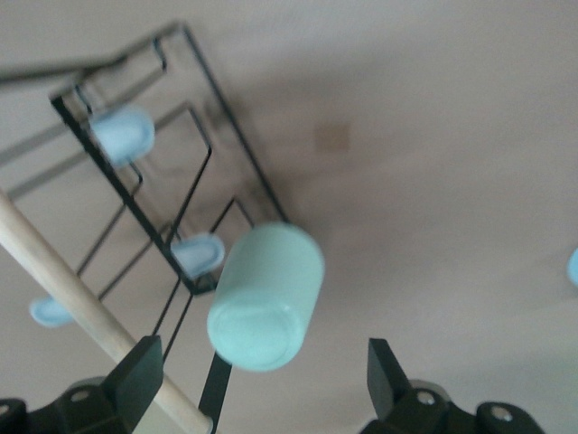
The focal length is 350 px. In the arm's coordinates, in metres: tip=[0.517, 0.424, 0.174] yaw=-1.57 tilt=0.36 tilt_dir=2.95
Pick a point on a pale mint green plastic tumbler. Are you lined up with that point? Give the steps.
Pale mint green plastic tumbler: pixel (272, 278)
Going straight down, the gripper lands at: (283, 247)
Error right in the image ≈ -0.005 m
Error up in the image ≈ -0.006 m
Image right, in the arm's axes = (cos(yaw), sin(yaw)) = (cos(-1.57), sin(-1.57)) = (0.001, -1.000)
Image up, in the arm's axes = (-sin(yaw), cos(yaw)) = (1.000, 0.001)
Move = error right × image right + error up × image up = -0.005 × (0.001, -1.000) + (-0.006) × (1.000, 0.001) = (-0.006, 0.005) m
New position = tip + move = (0.517, 0.424) + (-0.006, 0.005) = (0.511, 0.429) m
Length of the move = √((-0.006)² + 0.005²) = 0.008 m
Lined up (within 0.02 m)? 0.008 < 0.02, so yes
